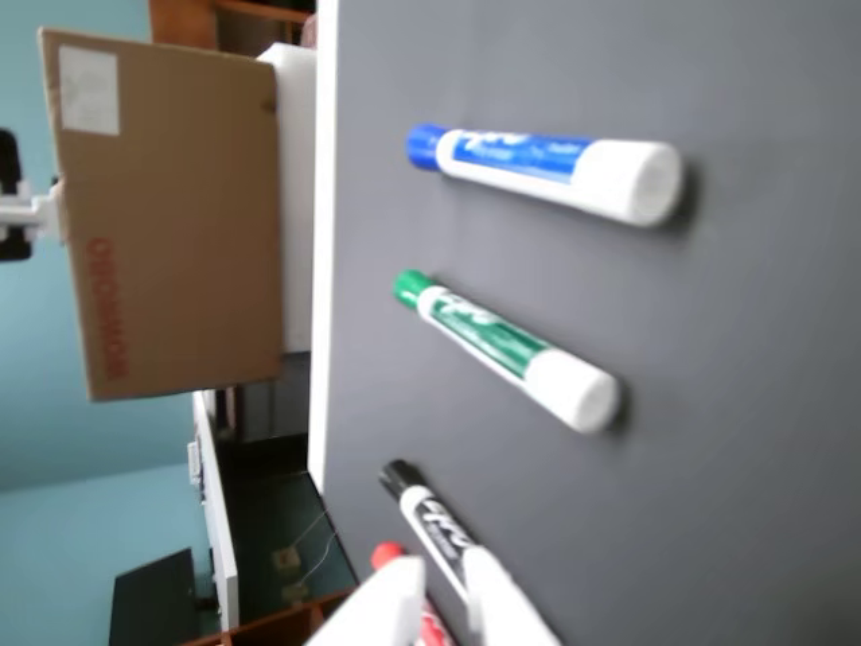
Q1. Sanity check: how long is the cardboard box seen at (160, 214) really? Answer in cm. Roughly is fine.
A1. 42 cm.

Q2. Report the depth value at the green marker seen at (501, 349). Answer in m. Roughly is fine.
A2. Roughly 0.15 m.

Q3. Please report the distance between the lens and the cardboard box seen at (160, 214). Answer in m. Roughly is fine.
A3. Maybe 0.56 m.

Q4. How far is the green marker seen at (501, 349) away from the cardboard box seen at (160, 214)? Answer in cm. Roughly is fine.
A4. My estimate is 55 cm.

